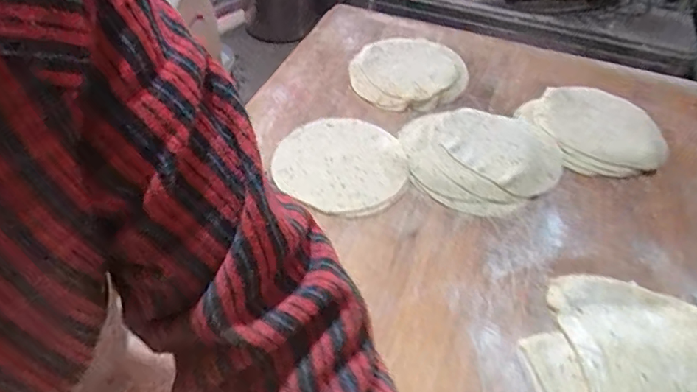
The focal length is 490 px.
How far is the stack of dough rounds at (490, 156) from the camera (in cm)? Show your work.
Edges: (398, 136), (562, 173)
Actual span ≈ 20.6 cm
Span in pixels = √((562 - 398)² + (173 - 136)²) = 168 px
Distance = focal length × actual span / span in pixels = 490 × 20.6 / 168 = 60.1 cm
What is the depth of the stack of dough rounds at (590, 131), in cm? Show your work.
Edges: (514, 116), (650, 117)
Actual span ≈ 17.9 cm
Span in pixels = √((650 - 514)² + (117 - 116)²) = 136 px
Distance = focal length × actual span / span in pixels = 490 × 17.9 / 136 = 64.5 cm
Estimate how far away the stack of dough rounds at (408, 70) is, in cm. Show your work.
Edges: (349, 75), (469, 75)
Actual span ≈ 17.6 cm
Span in pixels = 469 - 349 = 120 px
Distance = focal length × actual span / span in pixels = 490 × 17.6 / 120 = 71.9 cm
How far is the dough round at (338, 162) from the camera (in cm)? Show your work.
Edges: (269, 167), (407, 167)
Actual span ≈ 16.5 cm
Span in pixels = 407 - 269 = 138 px
Distance = focal length × actual span / span in pixels = 490 × 16.5 / 138 = 58.6 cm
